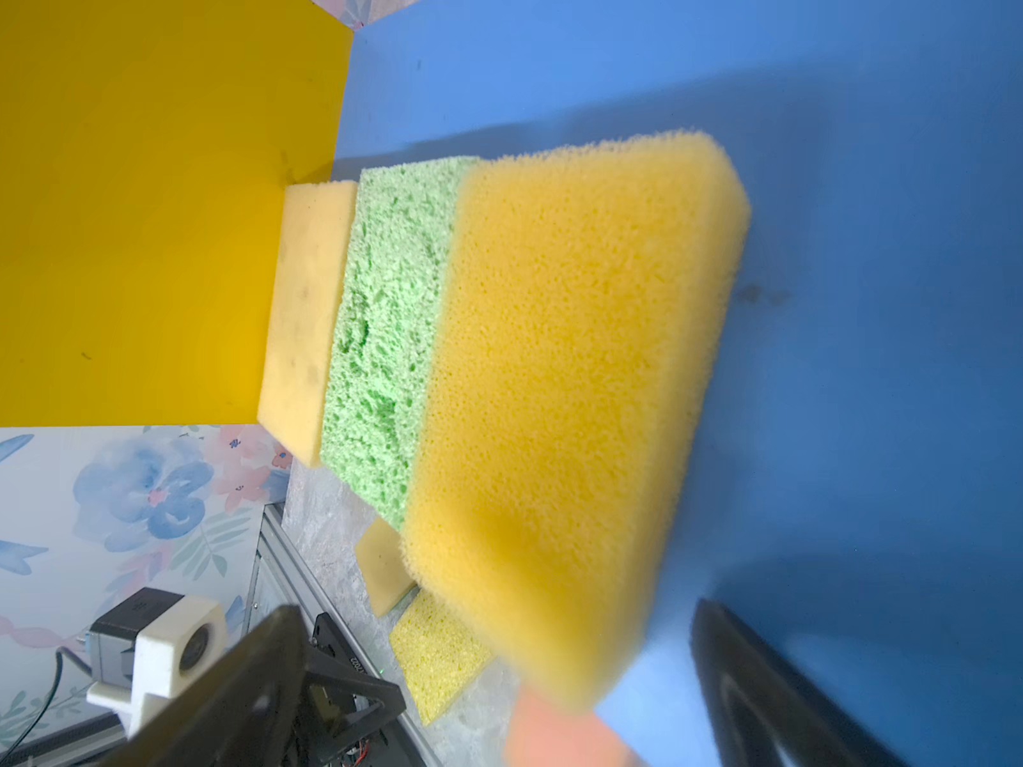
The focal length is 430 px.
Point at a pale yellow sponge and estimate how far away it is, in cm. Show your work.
Position in the image: (597, 235)
Opposite edges: (492, 647), (621, 143)
Size in the image = √((621 - 492)² + (647 - 143)²) = 520 px
True size ≈ 11.2 cm
Depth = focal length × true size / size in the image = 430 × 11.2 / 520 = 9.3 cm
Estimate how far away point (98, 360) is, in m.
0.186
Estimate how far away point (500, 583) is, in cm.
10.4
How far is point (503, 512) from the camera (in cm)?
10.4
